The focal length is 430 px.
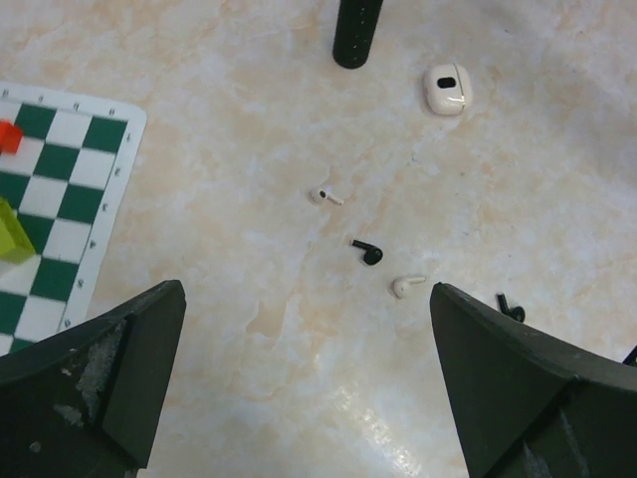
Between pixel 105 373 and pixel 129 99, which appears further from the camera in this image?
pixel 129 99

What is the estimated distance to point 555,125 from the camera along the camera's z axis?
0.451m

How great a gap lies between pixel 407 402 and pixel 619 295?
22.7cm

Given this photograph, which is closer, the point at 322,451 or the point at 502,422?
the point at 502,422

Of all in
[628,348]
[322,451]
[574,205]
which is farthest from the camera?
[574,205]

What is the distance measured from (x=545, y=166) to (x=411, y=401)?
0.268 m

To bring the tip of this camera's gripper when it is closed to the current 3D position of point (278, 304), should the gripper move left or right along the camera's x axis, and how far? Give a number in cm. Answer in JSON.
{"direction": "left", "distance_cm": 3.2}

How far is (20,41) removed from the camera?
441 millimetres

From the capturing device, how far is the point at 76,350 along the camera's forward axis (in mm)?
84

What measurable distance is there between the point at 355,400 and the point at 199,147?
0.279m

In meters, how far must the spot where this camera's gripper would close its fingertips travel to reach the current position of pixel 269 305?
0.246

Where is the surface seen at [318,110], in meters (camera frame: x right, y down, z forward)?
(-0.001, -0.132, 0.440)

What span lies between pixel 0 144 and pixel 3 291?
138mm

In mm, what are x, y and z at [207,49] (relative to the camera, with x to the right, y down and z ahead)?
(-118, -201, 451)

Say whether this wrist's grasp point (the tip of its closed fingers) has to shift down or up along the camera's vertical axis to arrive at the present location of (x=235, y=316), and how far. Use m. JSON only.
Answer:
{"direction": "down", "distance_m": 0.050}

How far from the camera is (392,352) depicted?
385 mm

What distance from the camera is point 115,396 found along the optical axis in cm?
9.7

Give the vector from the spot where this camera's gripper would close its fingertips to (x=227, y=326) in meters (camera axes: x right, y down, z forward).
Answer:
(-0.076, 0.058, 0.233)

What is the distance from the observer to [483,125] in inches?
17.58

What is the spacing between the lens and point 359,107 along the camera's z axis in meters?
0.444

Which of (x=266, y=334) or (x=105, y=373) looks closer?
(x=105, y=373)

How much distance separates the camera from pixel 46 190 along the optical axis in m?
0.401

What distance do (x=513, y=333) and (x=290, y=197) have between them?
1.084ft

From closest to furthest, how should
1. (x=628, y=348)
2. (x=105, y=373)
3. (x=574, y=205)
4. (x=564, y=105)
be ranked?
1. (x=105, y=373)
2. (x=628, y=348)
3. (x=574, y=205)
4. (x=564, y=105)

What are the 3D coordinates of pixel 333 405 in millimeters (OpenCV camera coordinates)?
(13, 144, 371)

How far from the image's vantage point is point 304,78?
17.67 inches

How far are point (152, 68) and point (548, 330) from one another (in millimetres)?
466
